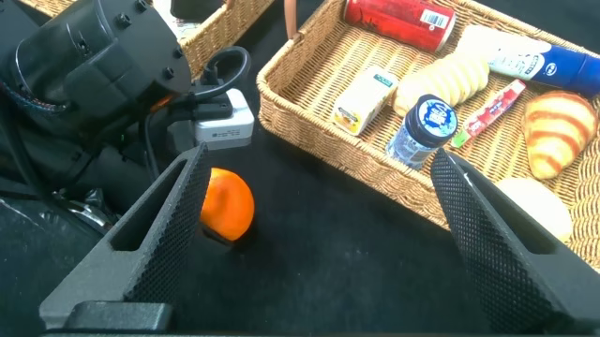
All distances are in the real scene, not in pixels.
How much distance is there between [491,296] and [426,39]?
0.419 metres

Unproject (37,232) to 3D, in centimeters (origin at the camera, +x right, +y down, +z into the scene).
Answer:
(-26.6, 6.2, 30.7)

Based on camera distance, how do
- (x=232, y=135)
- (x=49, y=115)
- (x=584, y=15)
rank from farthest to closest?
(x=584, y=15)
(x=232, y=135)
(x=49, y=115)

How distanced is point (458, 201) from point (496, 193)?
1.2cm

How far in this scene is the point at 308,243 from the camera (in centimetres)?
32.5

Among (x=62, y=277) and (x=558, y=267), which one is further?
(x=62, y=277)

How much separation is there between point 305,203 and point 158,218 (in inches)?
10.28

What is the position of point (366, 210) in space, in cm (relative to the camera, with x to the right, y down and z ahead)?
(7.7, 4.4, 34.7)

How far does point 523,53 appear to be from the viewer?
1.285 feet

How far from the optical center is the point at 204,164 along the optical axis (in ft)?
0.402

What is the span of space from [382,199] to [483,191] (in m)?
0.257

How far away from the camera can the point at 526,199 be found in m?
0.302

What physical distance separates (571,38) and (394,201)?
1.498 feet

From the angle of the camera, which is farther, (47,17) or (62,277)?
(47,17)

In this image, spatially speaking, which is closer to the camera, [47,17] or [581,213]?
[581,213]

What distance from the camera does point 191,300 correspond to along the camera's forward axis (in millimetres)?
293

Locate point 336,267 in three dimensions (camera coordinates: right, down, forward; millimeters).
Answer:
(40, 100, 317)

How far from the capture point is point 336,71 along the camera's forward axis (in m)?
0.431

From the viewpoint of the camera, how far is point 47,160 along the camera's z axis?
0.172 meters

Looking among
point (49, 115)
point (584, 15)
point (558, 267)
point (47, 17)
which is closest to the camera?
point (558, 267)

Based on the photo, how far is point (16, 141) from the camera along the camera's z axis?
0.160 meters

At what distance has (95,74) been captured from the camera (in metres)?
0.140

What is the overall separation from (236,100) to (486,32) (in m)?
0.376
